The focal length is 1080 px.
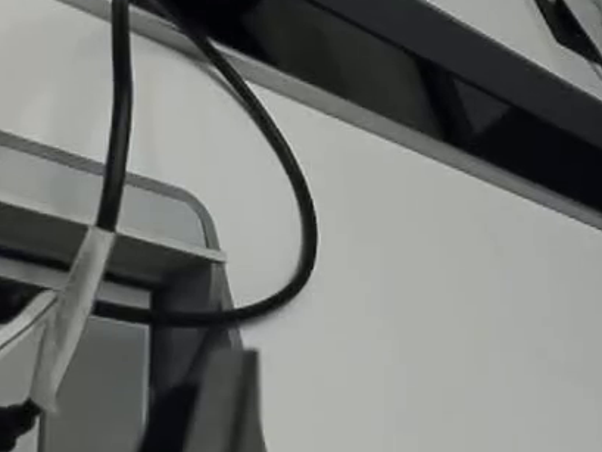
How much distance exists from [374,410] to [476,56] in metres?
0.42

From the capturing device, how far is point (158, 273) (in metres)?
0.44

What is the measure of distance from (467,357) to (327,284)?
9.9 centimetres

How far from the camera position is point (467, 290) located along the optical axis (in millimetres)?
620

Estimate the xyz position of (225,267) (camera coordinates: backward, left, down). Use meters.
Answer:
(-0.482, 0.033, 0.018)

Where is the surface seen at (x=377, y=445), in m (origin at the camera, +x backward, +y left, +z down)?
(-0.486, -0.035, 0.100)

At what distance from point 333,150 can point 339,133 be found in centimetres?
1.9

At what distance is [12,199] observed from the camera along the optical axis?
1.349 ft

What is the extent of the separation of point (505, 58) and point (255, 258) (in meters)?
0.42

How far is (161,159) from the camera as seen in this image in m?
0.50

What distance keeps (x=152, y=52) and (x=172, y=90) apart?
2.3 cm

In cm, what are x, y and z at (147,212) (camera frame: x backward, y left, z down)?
(-46.0, 6.4, -0.5)

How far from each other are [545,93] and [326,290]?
1.459 feet

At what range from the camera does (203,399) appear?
138mm

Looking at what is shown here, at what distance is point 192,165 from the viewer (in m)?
0.51

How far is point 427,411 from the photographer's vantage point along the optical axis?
525 millimetres

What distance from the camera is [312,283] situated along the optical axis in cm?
52.2

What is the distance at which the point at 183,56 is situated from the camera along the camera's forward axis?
55.4 cm
